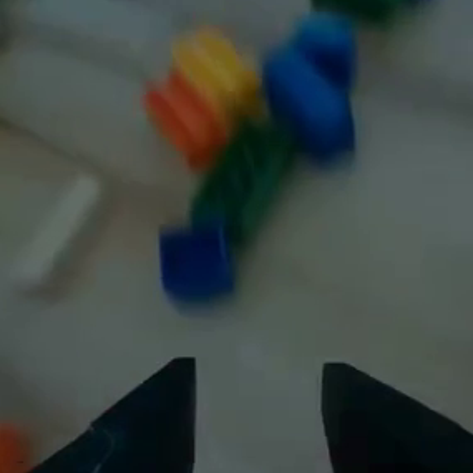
the small blue brick width across - 3 cm
distance camera to the small blue brick - 25 cm
